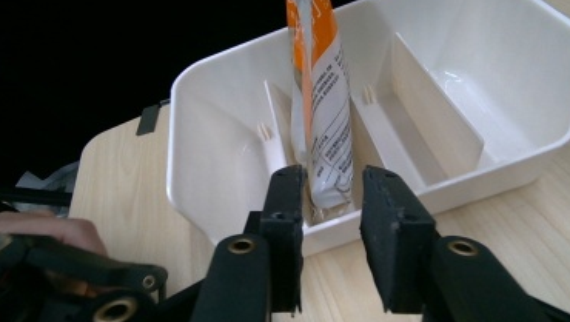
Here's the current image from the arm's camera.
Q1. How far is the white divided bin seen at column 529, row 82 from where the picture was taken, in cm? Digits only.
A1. 20.9

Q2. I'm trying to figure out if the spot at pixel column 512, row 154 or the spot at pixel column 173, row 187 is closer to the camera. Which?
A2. spot at pixel column 173, row 187

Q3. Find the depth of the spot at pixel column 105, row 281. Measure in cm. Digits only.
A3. 15.0

